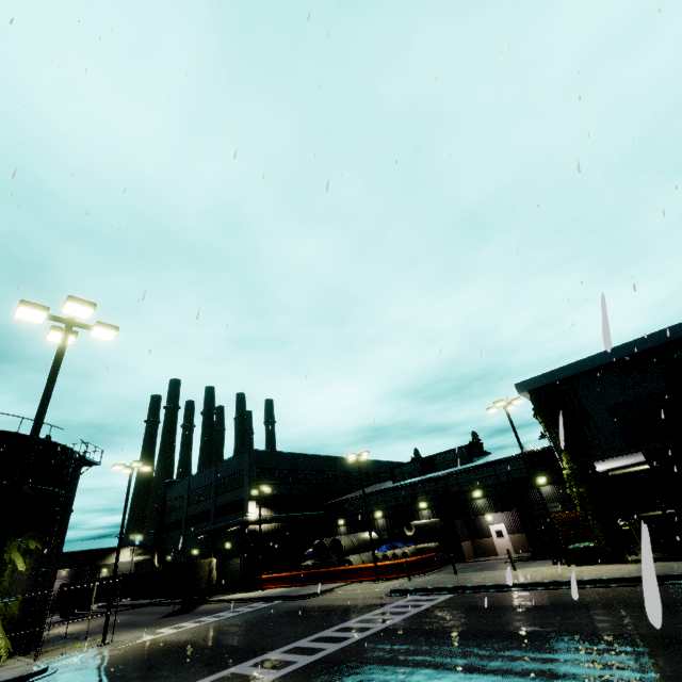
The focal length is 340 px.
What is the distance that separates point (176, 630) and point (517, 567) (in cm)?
2277

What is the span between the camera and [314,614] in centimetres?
1934

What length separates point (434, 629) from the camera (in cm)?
1277

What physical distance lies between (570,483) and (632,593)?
758cm

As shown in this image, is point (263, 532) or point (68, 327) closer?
point (68, 327)

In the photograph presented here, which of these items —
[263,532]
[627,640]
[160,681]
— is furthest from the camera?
[263,532]

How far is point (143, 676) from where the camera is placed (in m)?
12.8

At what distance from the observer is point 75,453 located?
26312mm

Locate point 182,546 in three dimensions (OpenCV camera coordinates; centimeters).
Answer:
(-2219, 2876, 4781)

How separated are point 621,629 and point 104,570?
272 feet

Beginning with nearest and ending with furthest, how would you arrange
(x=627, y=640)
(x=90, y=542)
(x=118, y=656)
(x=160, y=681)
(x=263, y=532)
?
(x=627, y=640) < (x=160, y=681) < (x=118, y=656) < (x=263, y=532) < (x=90, y=542)

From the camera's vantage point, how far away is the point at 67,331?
10070 millimetres

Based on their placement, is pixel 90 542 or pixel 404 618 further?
pixel 90 542

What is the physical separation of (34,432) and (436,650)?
42.7 ft

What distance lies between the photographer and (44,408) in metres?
8.88

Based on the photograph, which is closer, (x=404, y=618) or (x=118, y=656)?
(x=404, y=618)

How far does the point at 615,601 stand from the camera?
12539 mm

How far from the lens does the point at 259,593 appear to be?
32562 millimetres

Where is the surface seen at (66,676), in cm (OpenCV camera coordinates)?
(-1181, 1442, 1467)

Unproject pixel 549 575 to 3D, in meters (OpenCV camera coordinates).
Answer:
(10.86, 12.25, 17.78)

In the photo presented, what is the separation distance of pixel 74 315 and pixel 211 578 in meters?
38.4

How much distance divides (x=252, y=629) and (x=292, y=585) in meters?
17.5

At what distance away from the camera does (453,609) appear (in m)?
15.4
